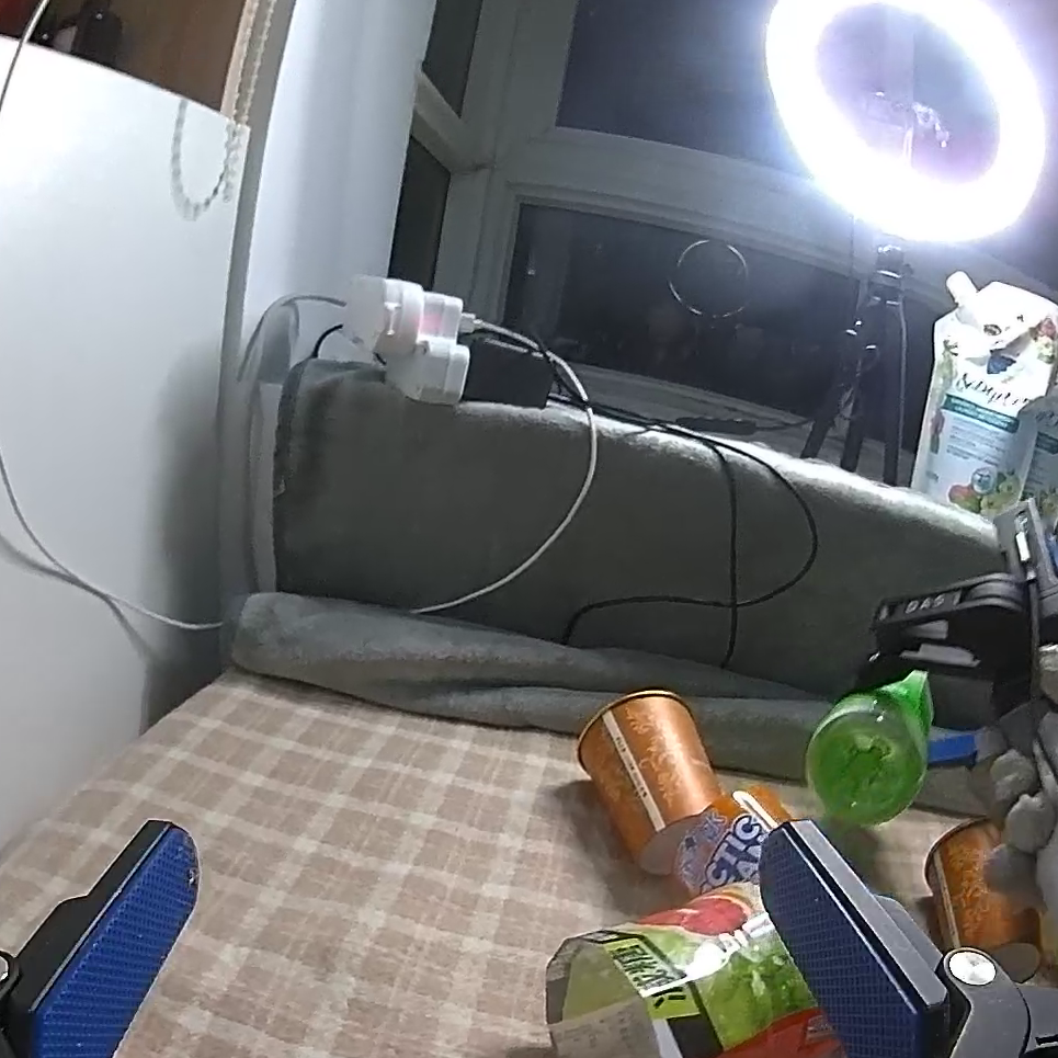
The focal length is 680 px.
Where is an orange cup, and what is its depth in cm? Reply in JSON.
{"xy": [641, 750], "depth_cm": 33.7}
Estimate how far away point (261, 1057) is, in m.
0.202
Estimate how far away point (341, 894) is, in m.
0.287
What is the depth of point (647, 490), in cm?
41.2
